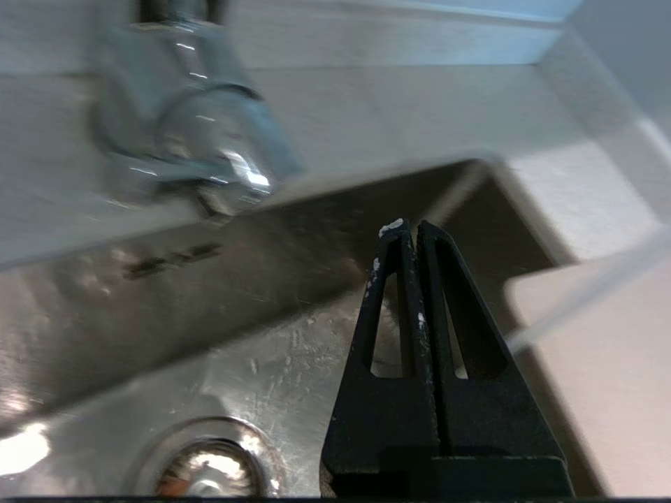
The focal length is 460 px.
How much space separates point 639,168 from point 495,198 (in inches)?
9.92

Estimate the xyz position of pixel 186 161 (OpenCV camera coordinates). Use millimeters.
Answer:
(-71, -43, 229)

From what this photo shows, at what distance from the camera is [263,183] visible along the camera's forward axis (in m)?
0.24

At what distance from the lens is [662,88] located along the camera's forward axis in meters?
0.47

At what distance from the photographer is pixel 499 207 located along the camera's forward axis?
14.33 inches

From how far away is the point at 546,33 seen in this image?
18.37 inches

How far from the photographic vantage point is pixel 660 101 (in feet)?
1.54

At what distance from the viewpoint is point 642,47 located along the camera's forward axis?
1.528ft

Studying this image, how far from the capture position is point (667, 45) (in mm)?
452

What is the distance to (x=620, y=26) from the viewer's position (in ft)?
1.56

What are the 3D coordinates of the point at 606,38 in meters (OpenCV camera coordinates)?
(0.300, -0.237, 0.483)

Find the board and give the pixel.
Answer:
(661, 377)
